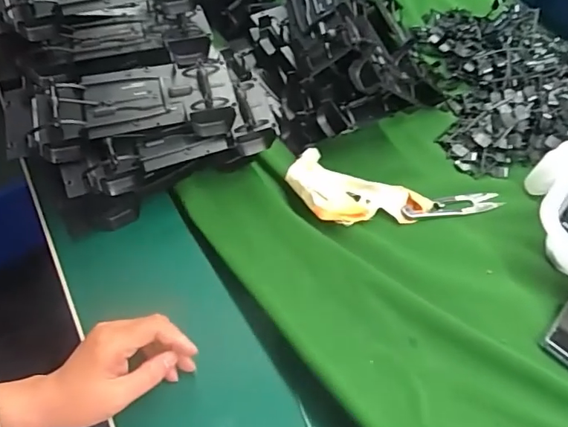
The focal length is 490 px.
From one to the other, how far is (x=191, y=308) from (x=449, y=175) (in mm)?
293

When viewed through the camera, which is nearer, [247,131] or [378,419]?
[378,419]

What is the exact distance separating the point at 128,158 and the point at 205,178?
0.09 m

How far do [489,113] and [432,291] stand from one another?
0.21 meters

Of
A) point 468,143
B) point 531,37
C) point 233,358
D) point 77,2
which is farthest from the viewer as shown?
point 531,37

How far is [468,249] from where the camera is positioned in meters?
0.46

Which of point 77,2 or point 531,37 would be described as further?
point 531,37

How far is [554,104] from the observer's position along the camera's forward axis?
0.53 metres

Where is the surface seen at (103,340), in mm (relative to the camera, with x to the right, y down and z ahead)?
(-129, 91, 348)

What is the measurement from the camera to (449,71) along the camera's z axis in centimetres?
58.1

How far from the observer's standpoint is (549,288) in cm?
43.7

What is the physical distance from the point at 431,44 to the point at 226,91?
0.972 ft

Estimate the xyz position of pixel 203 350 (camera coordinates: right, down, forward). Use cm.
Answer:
(-6.6, 11.2, 39.7)

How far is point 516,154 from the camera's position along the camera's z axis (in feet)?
1.70

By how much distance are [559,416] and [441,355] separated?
0.10 metres

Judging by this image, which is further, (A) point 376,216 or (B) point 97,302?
(A) point 376,216

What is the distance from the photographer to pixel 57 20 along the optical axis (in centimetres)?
44.0

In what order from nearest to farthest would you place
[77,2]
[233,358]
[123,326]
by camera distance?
[123,326] < [233,358] < [77,2]

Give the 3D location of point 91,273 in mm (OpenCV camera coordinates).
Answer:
(-169, 53, 430)

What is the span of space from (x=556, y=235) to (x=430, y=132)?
0.589ft

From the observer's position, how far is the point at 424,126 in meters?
0.54

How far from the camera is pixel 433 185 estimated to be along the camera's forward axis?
0.49m

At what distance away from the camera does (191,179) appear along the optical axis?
0.48m
